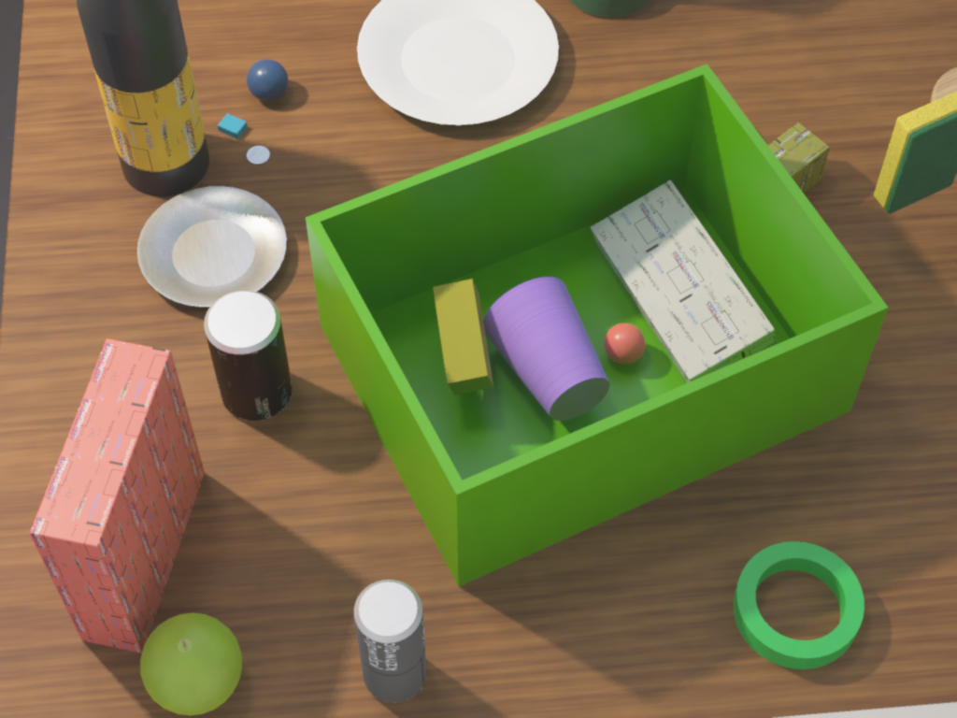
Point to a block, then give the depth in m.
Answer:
(463,337), 1.531 m

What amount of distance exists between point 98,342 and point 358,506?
304 mm

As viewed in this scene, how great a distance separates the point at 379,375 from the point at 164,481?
0.199 meters

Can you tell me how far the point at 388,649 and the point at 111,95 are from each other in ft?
1.975

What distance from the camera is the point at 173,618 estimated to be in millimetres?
1402

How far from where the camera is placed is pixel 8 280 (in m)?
1.657

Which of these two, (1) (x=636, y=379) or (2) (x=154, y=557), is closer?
(2) (x=154, y=557)

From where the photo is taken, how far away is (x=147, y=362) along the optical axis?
4.484ft

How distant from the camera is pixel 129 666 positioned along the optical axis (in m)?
1.446

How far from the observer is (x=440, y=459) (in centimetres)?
135.9

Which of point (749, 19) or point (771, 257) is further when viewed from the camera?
point (749, 19)

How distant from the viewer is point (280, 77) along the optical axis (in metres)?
1.750

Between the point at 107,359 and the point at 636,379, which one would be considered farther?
the point at 636,379

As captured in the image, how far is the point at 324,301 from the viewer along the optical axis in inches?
61.30

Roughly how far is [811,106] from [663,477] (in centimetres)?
49.0

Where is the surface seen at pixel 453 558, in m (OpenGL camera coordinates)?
(-0.021, -0.169, -1.456)

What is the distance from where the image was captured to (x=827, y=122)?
1.764 metres

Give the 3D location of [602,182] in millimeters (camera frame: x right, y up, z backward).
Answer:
(118, 168, -1639)
